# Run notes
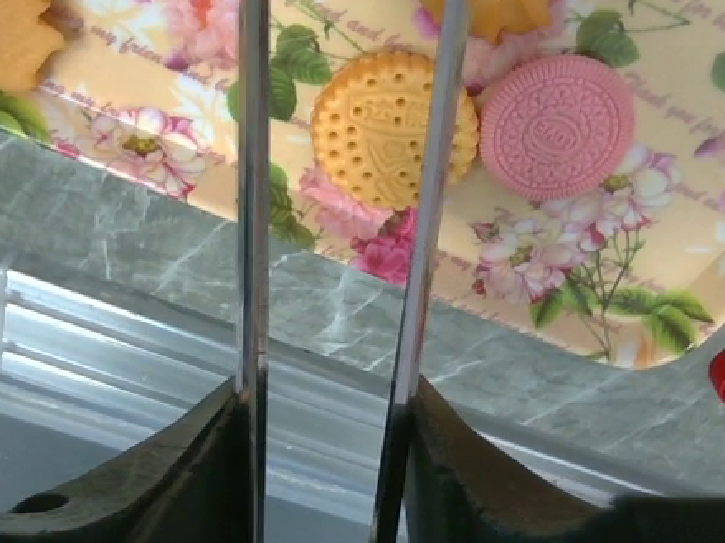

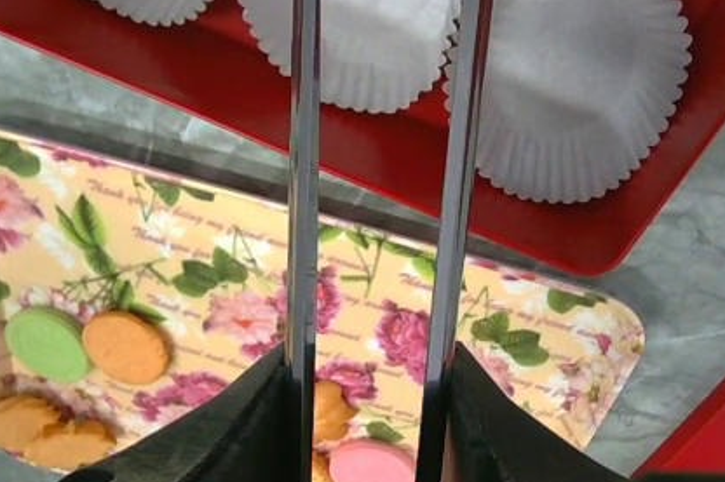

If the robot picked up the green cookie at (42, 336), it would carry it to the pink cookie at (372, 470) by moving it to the right in the frame.
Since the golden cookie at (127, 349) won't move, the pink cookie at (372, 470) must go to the left in the image to meet it.
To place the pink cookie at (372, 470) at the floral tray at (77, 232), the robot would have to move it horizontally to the left in the image.
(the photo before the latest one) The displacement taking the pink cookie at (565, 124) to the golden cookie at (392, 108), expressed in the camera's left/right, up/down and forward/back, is 2 inches left, 0 inches up and 0 inches back.
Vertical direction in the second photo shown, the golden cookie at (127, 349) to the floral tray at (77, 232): up.
